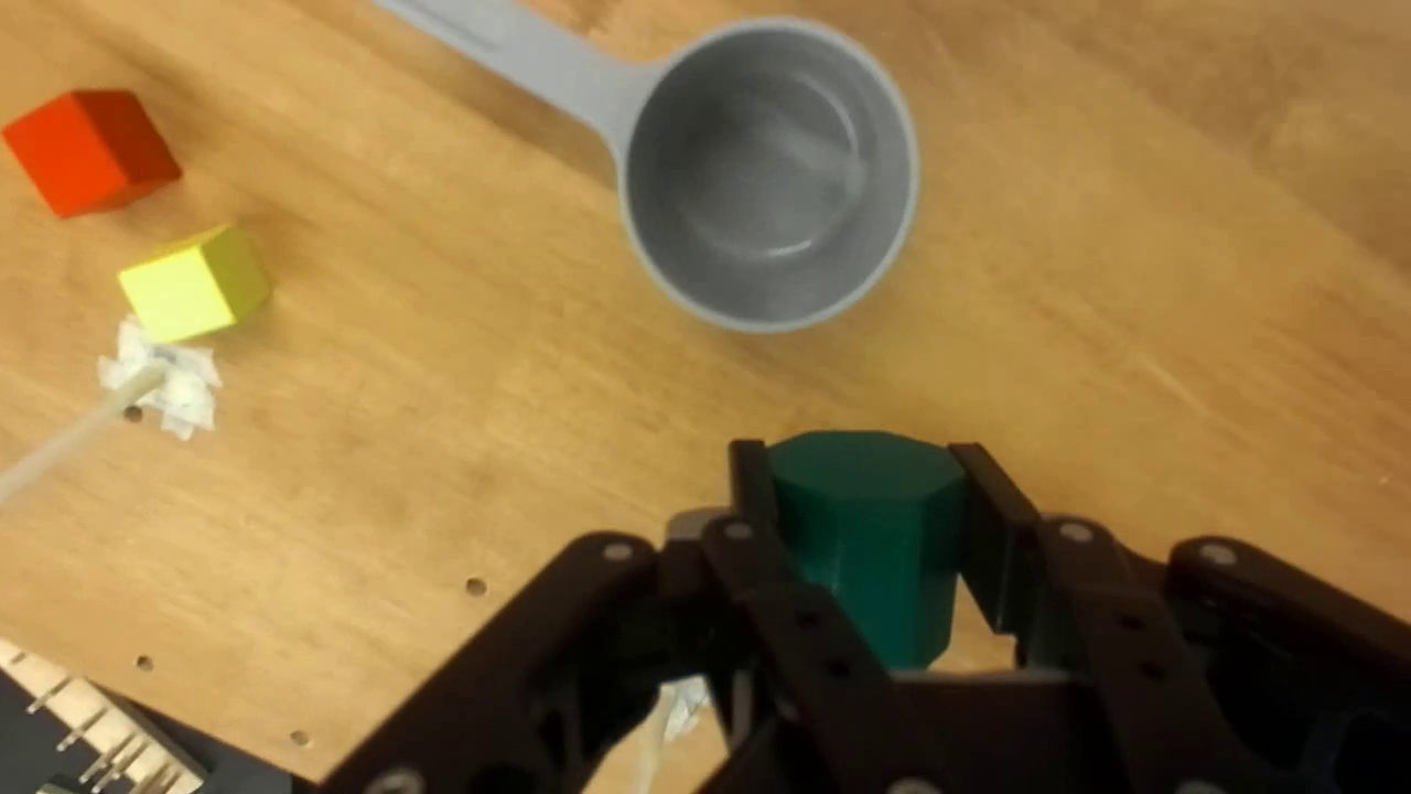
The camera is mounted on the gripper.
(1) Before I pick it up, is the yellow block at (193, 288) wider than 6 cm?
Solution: No
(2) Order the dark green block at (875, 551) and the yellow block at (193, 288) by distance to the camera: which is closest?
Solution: dark green block
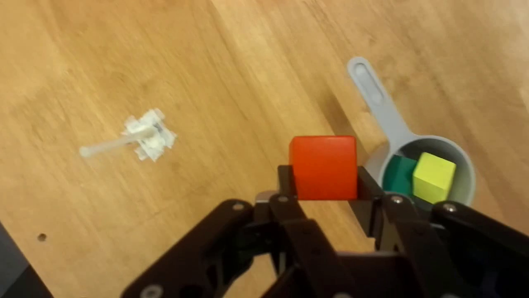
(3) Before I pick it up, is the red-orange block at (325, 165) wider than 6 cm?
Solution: No
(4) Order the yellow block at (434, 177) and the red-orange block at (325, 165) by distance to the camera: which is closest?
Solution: red-orange block
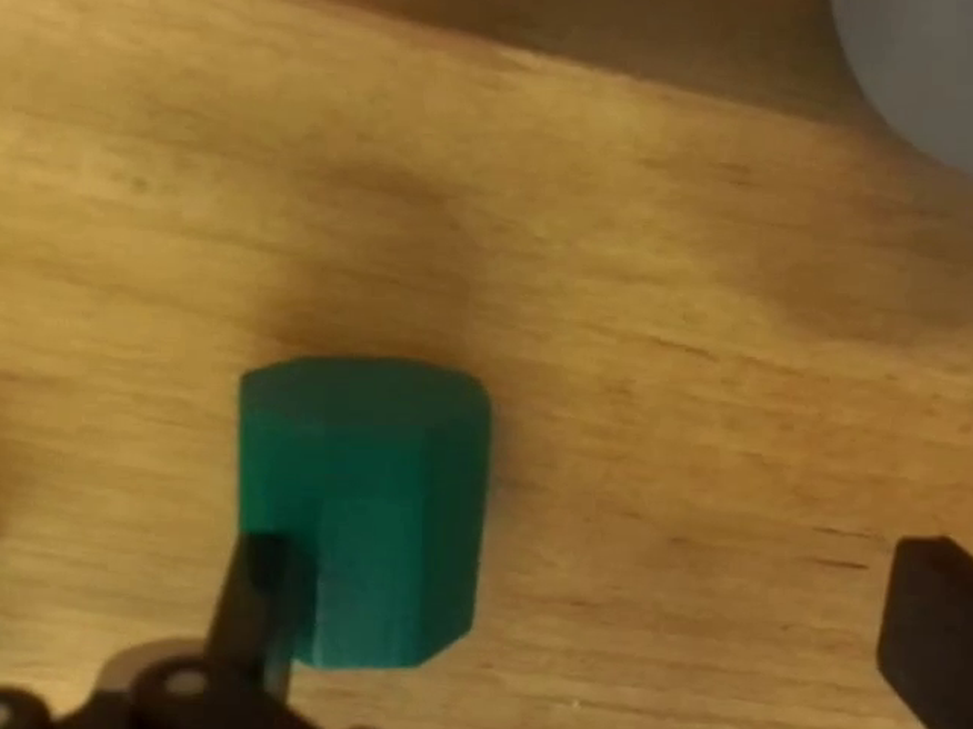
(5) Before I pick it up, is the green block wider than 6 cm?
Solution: No
